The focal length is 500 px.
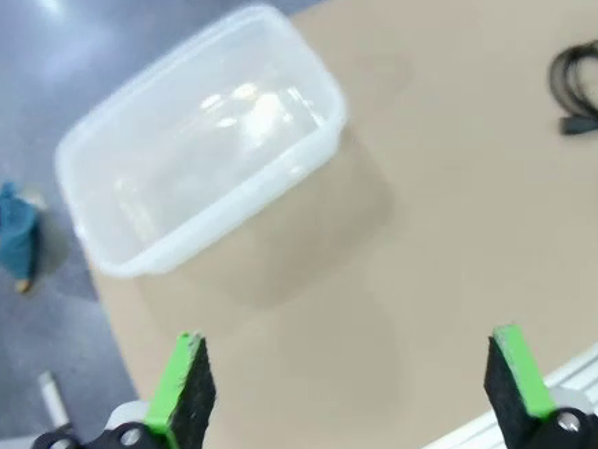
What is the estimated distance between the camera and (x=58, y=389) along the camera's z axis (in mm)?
1626

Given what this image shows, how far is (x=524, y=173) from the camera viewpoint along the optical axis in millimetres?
566

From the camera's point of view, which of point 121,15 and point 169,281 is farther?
point 121,15

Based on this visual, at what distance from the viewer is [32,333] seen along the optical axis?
170.2 cm

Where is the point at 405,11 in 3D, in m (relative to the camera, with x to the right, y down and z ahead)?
(0.149, -0.307, 0.659)

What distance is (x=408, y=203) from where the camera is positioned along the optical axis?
23.19 inches

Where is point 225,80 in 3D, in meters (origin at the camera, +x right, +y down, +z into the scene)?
(-0.102, -0.193, 0.647)

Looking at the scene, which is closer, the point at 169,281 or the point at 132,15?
the point at 169,281

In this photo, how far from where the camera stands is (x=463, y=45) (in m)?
0.627

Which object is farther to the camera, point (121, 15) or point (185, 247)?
point (121, 15)

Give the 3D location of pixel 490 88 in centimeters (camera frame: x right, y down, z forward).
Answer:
(25.0, -18.0, 60.3)

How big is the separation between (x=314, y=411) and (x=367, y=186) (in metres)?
0.278

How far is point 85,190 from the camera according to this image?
0.589m

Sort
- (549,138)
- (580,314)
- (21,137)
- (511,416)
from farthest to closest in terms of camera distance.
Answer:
(21,137)
(549,138)
(580,314)
(511,416)

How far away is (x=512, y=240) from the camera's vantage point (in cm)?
55.0

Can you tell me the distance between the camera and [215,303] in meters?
0.610

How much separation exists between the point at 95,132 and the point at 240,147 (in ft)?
0.632

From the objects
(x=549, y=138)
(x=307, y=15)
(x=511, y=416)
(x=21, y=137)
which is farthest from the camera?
(x=21, y=137)

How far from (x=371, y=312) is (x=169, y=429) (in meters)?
0.477

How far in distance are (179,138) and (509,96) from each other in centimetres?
44.5

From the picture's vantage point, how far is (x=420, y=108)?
2.021ft

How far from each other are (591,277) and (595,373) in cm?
20.0
